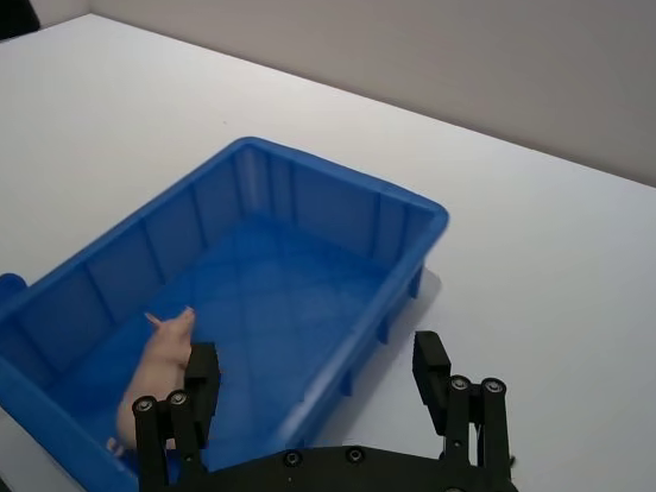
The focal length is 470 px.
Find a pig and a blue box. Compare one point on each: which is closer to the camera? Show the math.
Pig: pixel (159, 372), depth ≈ 26.7 cm
Blue box: pixel (295, 251), depth ≈ 38.0 cm
Depths: 26.7 < 38.0
Answer: pig
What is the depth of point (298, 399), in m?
0.22
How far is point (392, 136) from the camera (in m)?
0.50
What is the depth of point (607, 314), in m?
0.33
